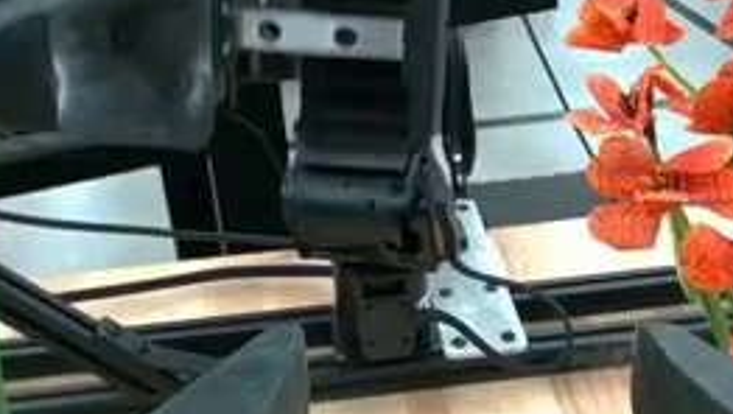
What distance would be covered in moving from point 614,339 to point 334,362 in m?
0.173

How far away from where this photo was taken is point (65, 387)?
1.820ft

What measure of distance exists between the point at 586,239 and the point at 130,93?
1.655ft

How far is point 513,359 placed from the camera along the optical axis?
548 millimetres

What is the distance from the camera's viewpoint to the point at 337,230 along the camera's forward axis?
0.479m

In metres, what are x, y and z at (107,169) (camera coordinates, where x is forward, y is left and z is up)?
(0.804, 0.228, 0.033)

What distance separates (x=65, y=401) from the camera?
1.779 feet

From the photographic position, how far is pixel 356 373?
54.6 cm

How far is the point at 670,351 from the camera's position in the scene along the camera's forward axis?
0.095 meters

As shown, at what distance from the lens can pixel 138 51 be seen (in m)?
0.213

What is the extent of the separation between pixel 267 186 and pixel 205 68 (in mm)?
629

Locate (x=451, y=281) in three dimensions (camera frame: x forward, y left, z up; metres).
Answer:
(0.578, -0.055, -0.048)

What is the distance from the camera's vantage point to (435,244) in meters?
0.496

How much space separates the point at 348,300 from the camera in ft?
1.742

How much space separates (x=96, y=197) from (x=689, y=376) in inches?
32.37

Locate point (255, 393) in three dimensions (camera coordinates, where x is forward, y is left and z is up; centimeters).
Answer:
(8.3, 1.0, -1.7)
